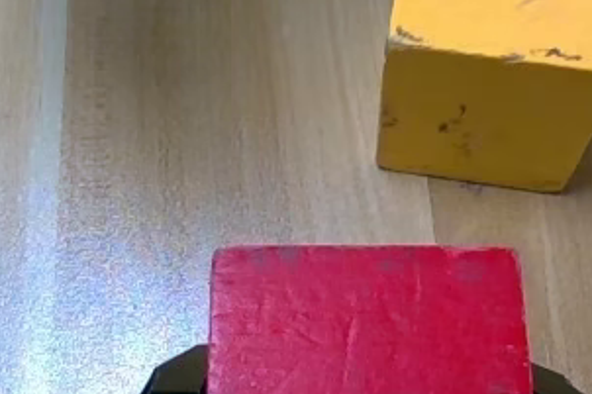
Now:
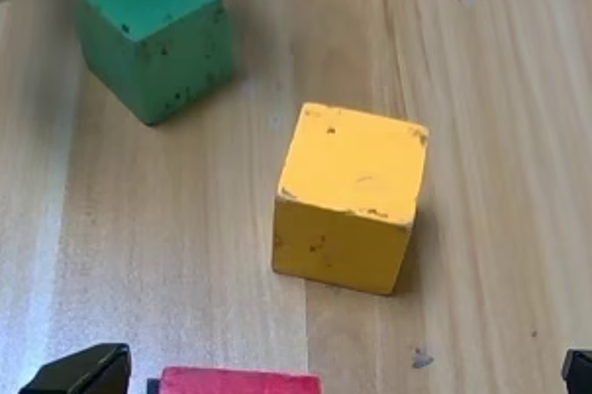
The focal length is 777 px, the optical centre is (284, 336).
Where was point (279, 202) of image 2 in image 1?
[393, 52]
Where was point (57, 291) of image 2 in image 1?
[64, 223]
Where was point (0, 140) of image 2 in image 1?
out of view
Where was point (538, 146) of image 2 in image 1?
out of view
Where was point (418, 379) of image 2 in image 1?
out of view
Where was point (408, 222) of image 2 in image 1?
out of view
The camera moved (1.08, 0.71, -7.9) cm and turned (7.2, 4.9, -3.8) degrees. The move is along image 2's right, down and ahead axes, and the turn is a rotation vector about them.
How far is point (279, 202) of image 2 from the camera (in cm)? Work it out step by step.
In image 1: (393, 52)
Lens distortion: small
With the camera's turn undone = (393, 52) rotated by (-7.2, -4.9, 3.8) degrees = (338, 166)
Parallax in x = 338 - 279 = 59 px
Pixels from centre = 338 - 284 = 54 px
Depth = (focal length × move right - pixels from centre × move ahead) / parallax = (777 × 1.08 - 54 × (-7.9)) / 59 = (839.16 - (-426.6)) / 59 = 1265.76 / 59 = 21.5 cm
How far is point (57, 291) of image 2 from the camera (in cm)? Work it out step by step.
In image 1: (64, 223)
Lens distortion: small
With the camera's turn undone = (64, 223) rotated by (-7.2, -4.9, 3.8) degrees = (-2, 303)
Parallax in x = -2 - 57 = -59 px
Pixels from centre = -2 - 284 = -286 px
Depth = (focal length × move right - pixels from centre × move ahead) / parallax = (777 × 1.08 - (-286) × (-7.9)) / (-59) = (839.16 - 2259.4) / (-59) = -1420.24 / (-59) = 24.1 cm
